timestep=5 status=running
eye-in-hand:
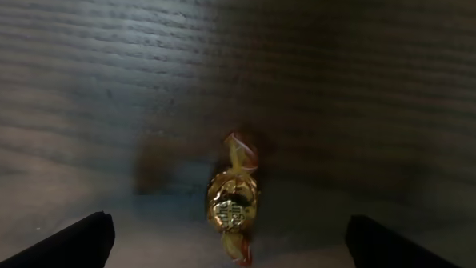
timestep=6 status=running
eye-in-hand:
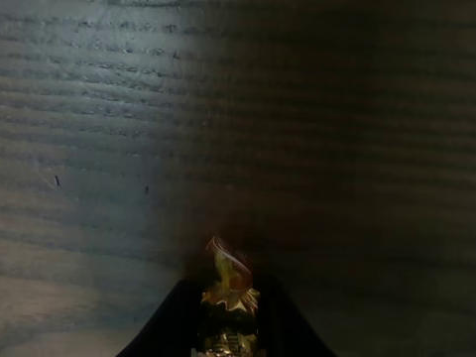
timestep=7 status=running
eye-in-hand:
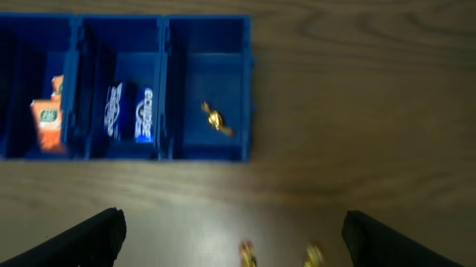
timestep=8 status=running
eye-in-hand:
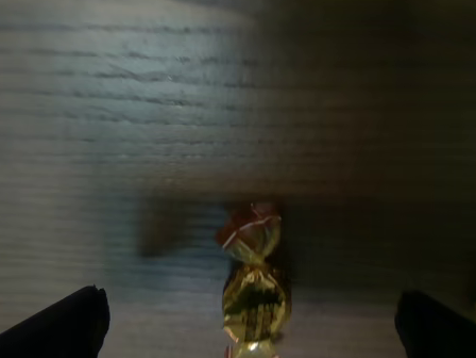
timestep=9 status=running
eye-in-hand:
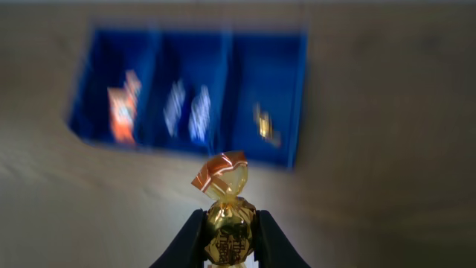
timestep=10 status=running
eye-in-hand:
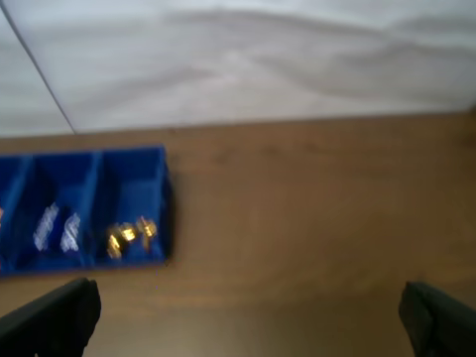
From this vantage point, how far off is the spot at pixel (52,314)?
7.6 centimetres or so.
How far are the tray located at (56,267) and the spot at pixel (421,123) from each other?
Just about 68.8 centimetres.
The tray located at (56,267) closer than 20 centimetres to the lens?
no
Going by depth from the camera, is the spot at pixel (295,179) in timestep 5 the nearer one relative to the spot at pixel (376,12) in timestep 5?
no
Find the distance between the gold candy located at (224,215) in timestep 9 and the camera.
I'd estimate 8.3 centimetres.
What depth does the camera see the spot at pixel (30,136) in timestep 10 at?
It's roughly 62.7 centimetres from the lens.
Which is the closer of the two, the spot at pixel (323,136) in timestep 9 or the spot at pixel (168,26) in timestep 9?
That's the spot at pixel (323,136) in timestep 9.
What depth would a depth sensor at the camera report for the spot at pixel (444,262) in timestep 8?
10.6 centimetres from the camera.
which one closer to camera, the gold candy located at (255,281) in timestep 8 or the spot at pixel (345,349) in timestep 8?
Closer: the gold candy located at (255,281) in timestep 8
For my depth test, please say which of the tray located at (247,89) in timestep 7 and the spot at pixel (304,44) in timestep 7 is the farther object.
The spot at pixel (304,44) in timestep 7, by depth.
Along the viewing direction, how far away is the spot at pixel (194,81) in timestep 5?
That's 9.4 centimetres.
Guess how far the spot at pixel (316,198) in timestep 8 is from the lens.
Estimated at 10.2 centimetres.
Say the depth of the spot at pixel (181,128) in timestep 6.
It's about 8.1 centimetres away.
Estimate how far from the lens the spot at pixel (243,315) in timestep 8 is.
Maybe 9.9 centimetres.
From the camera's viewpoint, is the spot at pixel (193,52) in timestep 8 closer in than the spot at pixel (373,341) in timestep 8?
yes
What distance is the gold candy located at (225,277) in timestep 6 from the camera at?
Its depth is about 8.4 centimetres.
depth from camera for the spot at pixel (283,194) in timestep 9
Maybe 33.7 centimetres.
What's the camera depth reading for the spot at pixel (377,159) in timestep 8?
It's roughly 9.6 centimetres from the lens.
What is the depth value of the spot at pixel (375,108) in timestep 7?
Roughly 34.5 centimetres.
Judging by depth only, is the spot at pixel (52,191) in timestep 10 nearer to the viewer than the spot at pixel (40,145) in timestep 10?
yes
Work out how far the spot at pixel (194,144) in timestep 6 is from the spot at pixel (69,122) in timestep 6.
Close to 3.1 centimetres.
